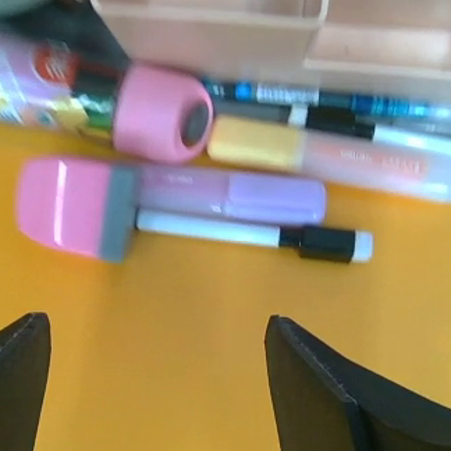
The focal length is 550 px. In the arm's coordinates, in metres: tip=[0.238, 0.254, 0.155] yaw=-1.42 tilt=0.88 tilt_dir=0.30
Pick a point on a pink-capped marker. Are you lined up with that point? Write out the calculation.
Pink-capped marker: pixel (73, 208)
Spot straight below the gripper: (197, 299)
Gap right in the image ≈ -0.053 m
Gap up in the image ≈ 0.041 m
Image right, in the arm's axes = (cos(yaw), sin(yaw)) = (cos(-1.42), sin(-1.42)) = (0.150, -0.989)
Image up, in the arm's axes = (-sin(yaw), cos(yaw)) = (0.989, 0.150)
Move = gap right × image right + gap up × image up = -0.053 × (0.150, -0.989) + 0.041 × (0.989, 0.150) = (0.033, 0.059) m
Target = tip + move = (0.238, 0.254) + (0.033, 0.059) = (0.271, 0.313) m
Length of the move = √(0.033² + 0.059²) = 0.068 m
Lined up (within 0.02 m)? 0.068 ≥ 0.02, so no
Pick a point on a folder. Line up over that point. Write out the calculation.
Folder: pixel (137, 416)
Spot straight below the gripper: (197, 299)
Gap right in the image ≈ -0.025 m
Gap up in the image ≈ -0.050 m
Image right, in the arm's axes = (cos(yaw), sin(yaw)) = (cos(-1.42), sin(-1.42)) = (0.150, -0.989)
Image up, in the arm's axes = (-sin(yaw), cos(yaw)) = (0.989, 0.150)
Move = gap right × image right + gap up × image up = -0.025 × (0.150, -0.989) + (-0.050) × (0.989, 0.150) = (-0.053, 0.017) m
Target = tip + move = (0.238, 0.254) + (-0.053, 0.017) = (0.185, 0.271) m
Length of the move = √((-0.053)² + 0.017²) = 0.056 m
Lined up before the move (within 0.02 m)? 0.056 ≥ 0.02, so no
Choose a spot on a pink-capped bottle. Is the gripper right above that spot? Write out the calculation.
Pink-capped bottle: pixel (66, 91)
Spot straight below the gripper: (197, 299)
Gap right in the image ≈ -0.059 m
Gap up in the image ≈ 0.095 m
Image right, in the arm's axes = (cos(yaw), sin(yaw)) = (cos(-1.42), sin(-1.42)) = (0.150, -0.989)
Image up, in the arm's axes = (-sin(yaw), cos(yaw)) = (0.989, 0.150)
Move = gap right × image right + gap up × image up = -0.059 × (0.150, -0.989) + 0.095 × (0.989, 0.150) = (0.085, 0.073) m
Target = tip + move = (0.238, 0.254) + (0.085, 0.073) = (0.323, 0.327) m
Length of the move = √(0.085² + 0.073²) = 0.112 m
Lined up (within 0.02 m)? 0.112 ≥ 0.02, so no
